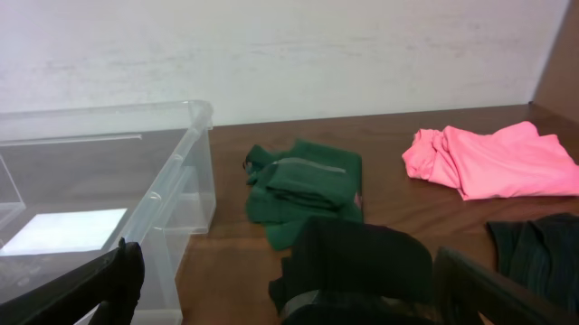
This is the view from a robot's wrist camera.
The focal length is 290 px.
Compared with the green garment near x=304, y=180, the pink cloth near x=507, y=163 sits to the right in the photo.
From the camera's view, the black garment near x=537, y=244 is located, with respect to the hand, on the right.
Vertical direction of the green garment near x=304, y=180 from the black garment near x=537, y=244 in the frame: up
the on-screen vertical direction for getting the pink cloth near x=507, y=163 to the black garment near x=537, y=244 is down
